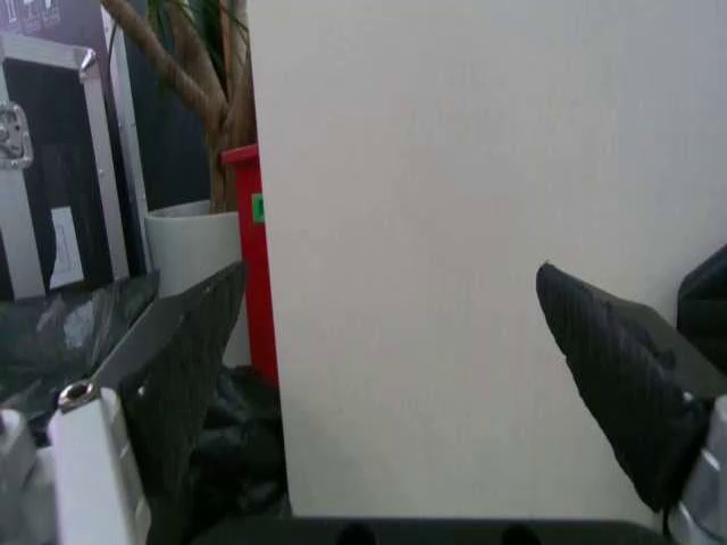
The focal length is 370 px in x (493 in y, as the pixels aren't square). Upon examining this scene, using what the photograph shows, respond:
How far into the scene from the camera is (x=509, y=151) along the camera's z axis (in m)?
0.369

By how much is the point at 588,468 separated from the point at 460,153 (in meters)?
0.283

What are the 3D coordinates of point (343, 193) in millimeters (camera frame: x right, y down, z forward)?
(-24, -75, 445)

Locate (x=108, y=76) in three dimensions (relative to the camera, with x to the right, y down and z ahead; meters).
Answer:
(-0.674, -0.395, 0.959)

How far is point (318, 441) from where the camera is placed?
51.9 centimetres

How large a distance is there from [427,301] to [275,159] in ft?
0.772

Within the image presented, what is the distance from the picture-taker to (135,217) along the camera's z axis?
1.012 metres

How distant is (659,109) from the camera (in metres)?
0.319

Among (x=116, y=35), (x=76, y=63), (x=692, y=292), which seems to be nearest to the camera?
(x=692, y=292)

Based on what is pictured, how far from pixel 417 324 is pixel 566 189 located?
0.188 meters

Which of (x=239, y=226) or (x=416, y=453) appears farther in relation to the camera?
(x=239, y=226)

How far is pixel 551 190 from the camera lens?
36.0 centimetres

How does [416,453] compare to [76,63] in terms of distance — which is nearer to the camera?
[416,453]

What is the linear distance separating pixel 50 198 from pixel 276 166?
488 mm

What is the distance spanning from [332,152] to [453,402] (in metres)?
0.265

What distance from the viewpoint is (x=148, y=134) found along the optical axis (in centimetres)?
102.1

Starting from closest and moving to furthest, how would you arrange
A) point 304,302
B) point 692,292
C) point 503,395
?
point 692,292 < point 503,395 < point 304,302

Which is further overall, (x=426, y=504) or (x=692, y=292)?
(x=426, y=504)

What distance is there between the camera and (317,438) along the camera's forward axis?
518mm

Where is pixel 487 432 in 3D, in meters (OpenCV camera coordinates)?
(0.143, 0.135, 0.424)

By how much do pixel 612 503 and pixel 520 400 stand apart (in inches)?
4.61

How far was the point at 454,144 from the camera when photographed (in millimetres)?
388

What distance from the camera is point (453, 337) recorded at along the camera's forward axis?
422mm
